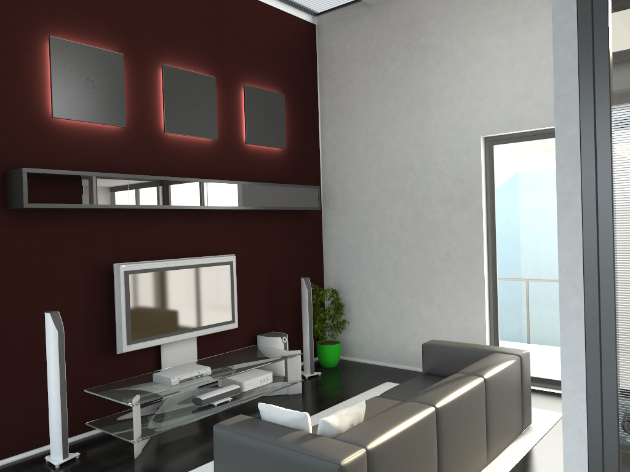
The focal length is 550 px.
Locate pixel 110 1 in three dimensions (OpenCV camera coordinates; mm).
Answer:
(-1881, -2159, 5018)

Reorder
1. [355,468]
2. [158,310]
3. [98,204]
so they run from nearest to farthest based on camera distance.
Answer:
1. [355,468]
2. [98,204]
3. [158,310]

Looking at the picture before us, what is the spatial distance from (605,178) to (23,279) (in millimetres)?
4415

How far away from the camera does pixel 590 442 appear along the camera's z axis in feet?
3.83

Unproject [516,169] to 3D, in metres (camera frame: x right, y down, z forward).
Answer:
(2.16, -0.71, 5.84)

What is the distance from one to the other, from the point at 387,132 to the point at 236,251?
236cm

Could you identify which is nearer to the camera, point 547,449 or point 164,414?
point 547,449

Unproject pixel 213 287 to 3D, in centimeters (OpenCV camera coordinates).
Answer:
(-105, 54, 566)

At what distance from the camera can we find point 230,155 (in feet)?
20.1

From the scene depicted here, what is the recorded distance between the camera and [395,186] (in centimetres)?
667

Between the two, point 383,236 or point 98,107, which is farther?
point 383,236

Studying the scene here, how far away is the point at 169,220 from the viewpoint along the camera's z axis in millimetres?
5486

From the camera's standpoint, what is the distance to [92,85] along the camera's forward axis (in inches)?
190

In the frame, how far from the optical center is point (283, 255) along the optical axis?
679cm

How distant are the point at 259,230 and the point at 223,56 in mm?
2003

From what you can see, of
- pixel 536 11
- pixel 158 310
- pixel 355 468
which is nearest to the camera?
pixel 355 468

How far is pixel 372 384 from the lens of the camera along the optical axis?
238 inches

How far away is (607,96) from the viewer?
1.13m

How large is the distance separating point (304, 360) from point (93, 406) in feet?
8.13

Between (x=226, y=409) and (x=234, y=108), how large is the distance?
3261 millimetres

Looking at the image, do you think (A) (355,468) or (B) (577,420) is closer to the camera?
(B) (577,420)

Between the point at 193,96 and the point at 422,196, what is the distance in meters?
2.82

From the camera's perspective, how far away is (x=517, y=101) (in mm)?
5713
